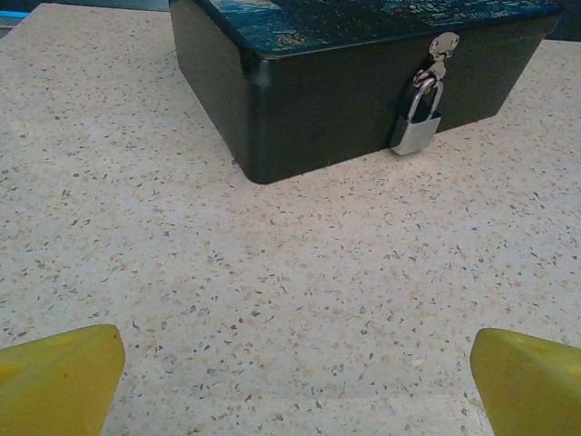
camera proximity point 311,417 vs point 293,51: point 311,417
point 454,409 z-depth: 15 centimetres
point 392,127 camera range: 25 centimetres
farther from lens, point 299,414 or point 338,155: point 338,155
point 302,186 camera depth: 23 centimetres
